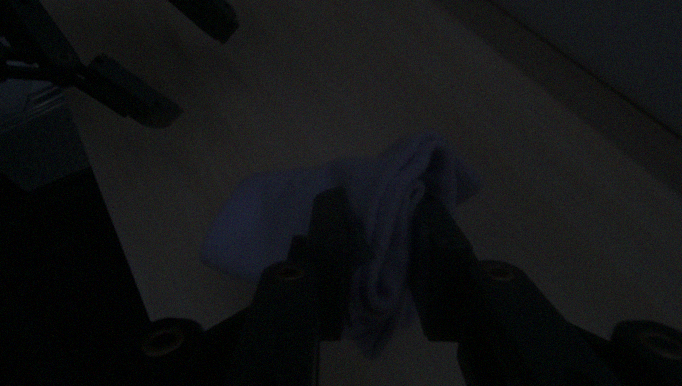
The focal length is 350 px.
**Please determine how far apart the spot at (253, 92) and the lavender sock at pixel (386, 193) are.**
157 mm

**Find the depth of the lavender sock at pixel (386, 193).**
87 mm

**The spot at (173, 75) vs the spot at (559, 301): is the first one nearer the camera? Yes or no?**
No

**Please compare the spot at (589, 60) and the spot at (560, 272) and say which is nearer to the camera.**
The spot at (560, 272)

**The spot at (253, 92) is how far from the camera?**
215 mm

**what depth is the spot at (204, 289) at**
162 mm

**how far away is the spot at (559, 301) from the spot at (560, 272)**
13 mm

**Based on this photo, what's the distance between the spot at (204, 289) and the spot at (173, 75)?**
142 mm

